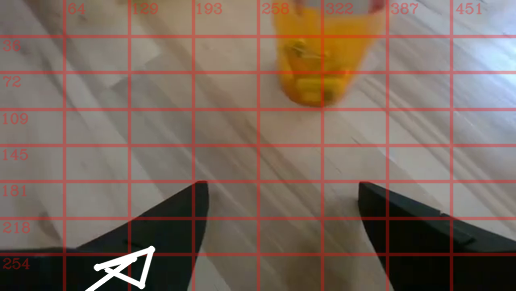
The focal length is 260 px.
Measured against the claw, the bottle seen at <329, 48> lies right.
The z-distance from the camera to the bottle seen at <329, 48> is 9.0 cm.
